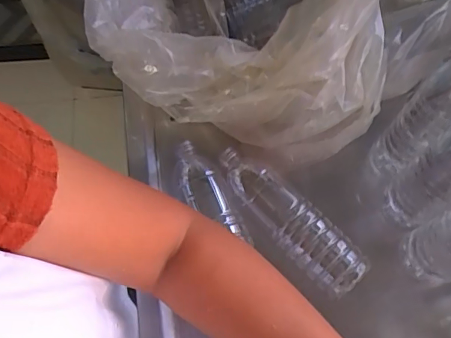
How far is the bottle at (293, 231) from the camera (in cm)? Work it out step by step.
Opposite edges: (221, 154), (356, 283)
Physical size ~ 21.0 cm
Apparent size = sqrt((356 - 221)**2 + (283 - 154)**2) = 187 px
Focal length ~ 450 px
Distance from the camera = focal length * physical size / apparent size = 450 * 21.0 / 187 = 50.5 cm
